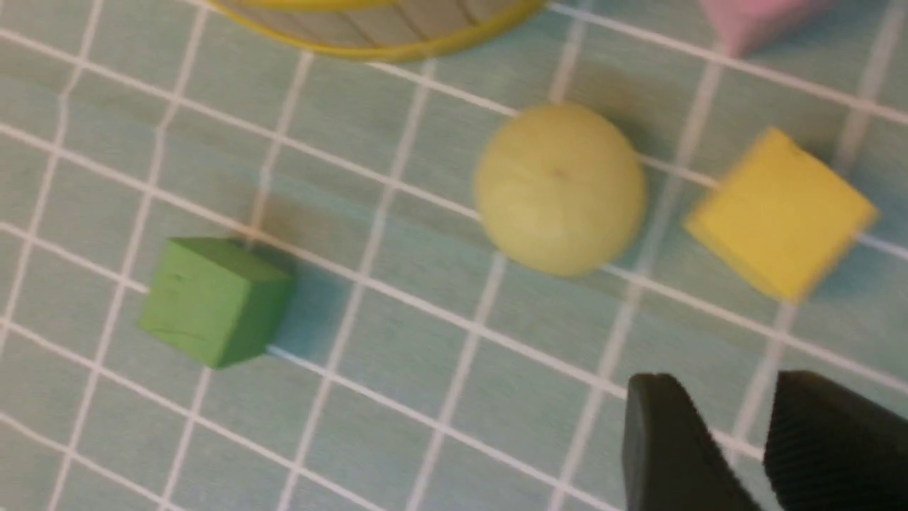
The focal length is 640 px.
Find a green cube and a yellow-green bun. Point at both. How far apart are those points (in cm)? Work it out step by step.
Green cube: at (213, 299), depth ≈ 22.8 cm
Yellow-green bun: at (561, 187), depth ≈ 20.0 cm
Gap across the image ≈ 12.5 cm
Depth gap = 22.8 - 20.0 = 2.8 cm
Distance = √(gap across the image² + depth gap²) = √(12.5² + 2.8²) = 12.8 cm
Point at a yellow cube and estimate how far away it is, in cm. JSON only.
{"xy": [779, 213], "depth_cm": 18.9}
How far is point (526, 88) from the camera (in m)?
0.241
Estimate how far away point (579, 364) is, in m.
0.238
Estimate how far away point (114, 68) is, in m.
0.280
